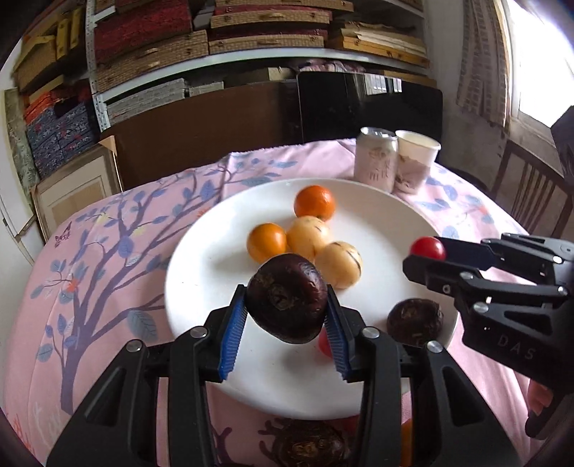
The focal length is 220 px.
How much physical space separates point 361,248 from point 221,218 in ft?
0.502

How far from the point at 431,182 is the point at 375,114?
0.814 m

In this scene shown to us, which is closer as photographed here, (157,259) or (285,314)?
(285,314)

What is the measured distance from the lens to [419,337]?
115mm

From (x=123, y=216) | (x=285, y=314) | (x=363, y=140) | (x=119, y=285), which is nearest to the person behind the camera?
(x=285, y=314)

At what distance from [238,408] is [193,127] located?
0.993 metres

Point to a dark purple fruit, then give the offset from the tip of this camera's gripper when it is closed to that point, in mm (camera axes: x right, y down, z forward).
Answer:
[287,302], offset (2, -4, -30)

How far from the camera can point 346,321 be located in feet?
0.281

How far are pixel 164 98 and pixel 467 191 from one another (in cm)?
111.8

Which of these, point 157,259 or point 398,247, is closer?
point 398,247

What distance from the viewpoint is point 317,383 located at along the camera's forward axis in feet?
0.392

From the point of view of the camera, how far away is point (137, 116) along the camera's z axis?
0.713 meters

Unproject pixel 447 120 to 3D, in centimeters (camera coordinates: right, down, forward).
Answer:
(106.6, -75.6, 99.1)

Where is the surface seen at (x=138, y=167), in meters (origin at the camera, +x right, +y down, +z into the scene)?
(-0.668, -0.318, 0.822)

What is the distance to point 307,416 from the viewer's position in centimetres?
8.5

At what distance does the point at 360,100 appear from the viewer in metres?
0.857

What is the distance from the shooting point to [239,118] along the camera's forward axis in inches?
33.87

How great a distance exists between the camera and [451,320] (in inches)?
4.55

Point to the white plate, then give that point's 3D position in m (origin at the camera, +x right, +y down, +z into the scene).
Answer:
[387,230], at (0.115, -0.007, 0.225)
